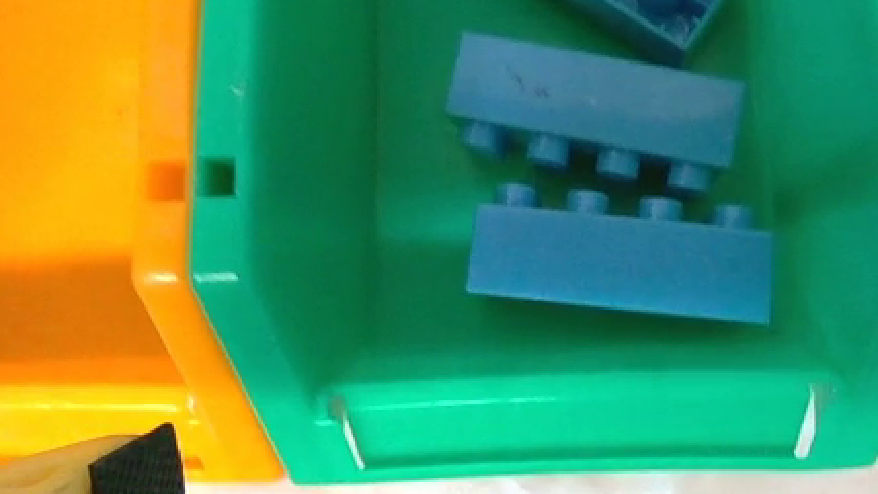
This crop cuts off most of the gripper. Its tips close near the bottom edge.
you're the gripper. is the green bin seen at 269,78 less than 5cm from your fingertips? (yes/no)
no
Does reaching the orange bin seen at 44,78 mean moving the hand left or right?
left
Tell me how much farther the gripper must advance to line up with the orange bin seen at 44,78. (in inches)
That'd be 5.6in.
